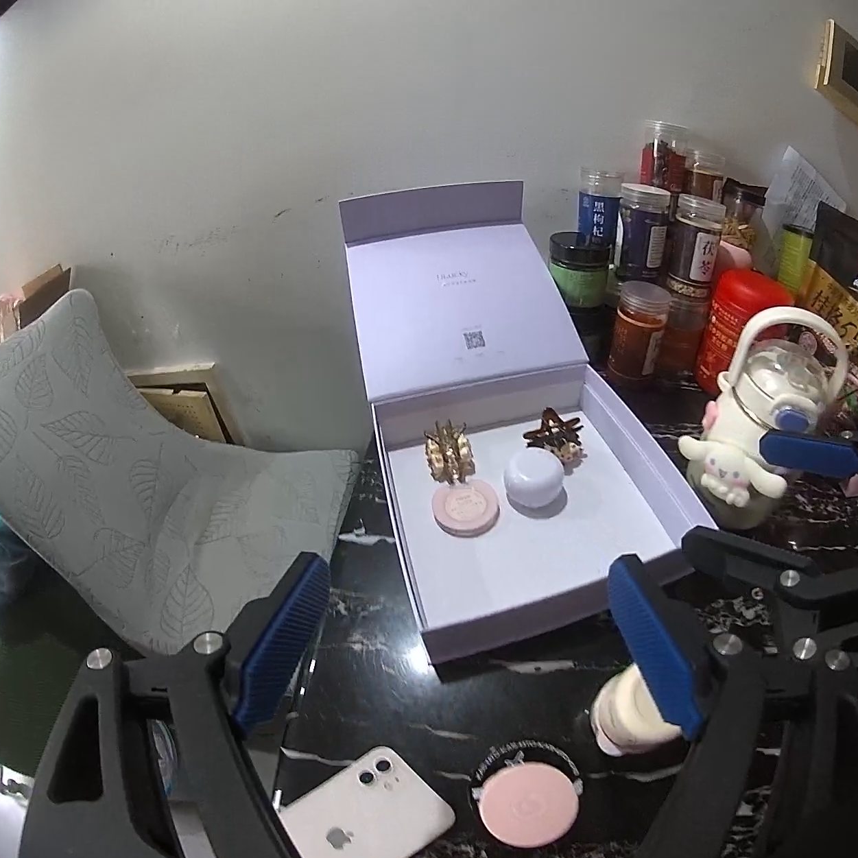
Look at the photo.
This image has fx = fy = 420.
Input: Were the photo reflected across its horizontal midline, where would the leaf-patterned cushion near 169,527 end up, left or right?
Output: Left
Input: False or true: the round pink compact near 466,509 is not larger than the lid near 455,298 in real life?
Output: True
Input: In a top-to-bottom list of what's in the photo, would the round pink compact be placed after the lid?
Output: Yes
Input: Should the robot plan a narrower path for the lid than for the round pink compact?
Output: No
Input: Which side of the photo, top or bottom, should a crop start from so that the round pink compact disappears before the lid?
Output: Bottom
